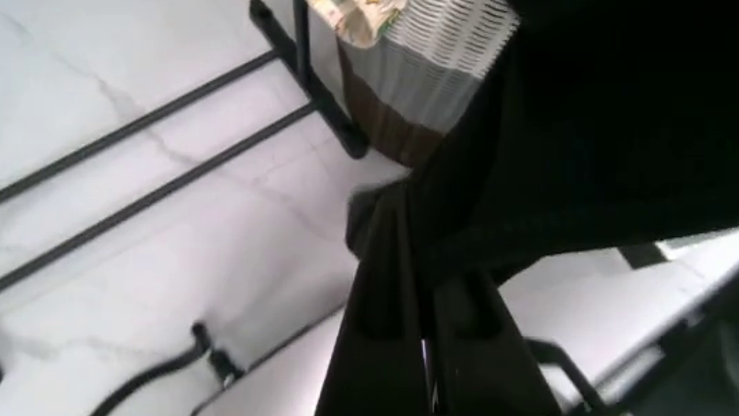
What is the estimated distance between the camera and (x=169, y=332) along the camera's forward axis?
74.9 centimetres

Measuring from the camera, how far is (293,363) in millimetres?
521

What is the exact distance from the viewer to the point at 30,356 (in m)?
0.710

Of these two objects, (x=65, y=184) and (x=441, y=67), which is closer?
(x=441, y=67)

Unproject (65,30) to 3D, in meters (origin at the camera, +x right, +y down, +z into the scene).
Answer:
(-0.603, -0.352, 0.887)

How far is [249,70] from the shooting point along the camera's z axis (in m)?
0.915

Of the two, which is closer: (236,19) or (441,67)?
(441,67)

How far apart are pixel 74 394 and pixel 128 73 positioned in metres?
0.590

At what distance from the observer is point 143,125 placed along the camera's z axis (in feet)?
2.793

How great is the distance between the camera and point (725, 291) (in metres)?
0.353

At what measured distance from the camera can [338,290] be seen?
80.6 centimetres

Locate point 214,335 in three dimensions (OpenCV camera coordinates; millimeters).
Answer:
(-261, 217, 757)

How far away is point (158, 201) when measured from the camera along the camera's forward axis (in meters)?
0.816

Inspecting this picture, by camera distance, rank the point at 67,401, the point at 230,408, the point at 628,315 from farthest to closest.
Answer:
the point at 628,315
the point at 67,401
the point at 230,408

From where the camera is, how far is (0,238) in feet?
2.498

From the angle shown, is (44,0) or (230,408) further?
(44,0)

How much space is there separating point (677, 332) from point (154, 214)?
78.5 centimetres

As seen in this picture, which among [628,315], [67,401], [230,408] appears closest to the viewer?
[230,408]

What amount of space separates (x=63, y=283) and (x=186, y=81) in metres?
0.433

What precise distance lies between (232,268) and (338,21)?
47.8cm

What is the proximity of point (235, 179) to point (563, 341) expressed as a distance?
0.688 meters

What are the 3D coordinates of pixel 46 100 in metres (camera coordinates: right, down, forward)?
(-0.609, -0.202, 0.842)

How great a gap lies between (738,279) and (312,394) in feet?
1.398
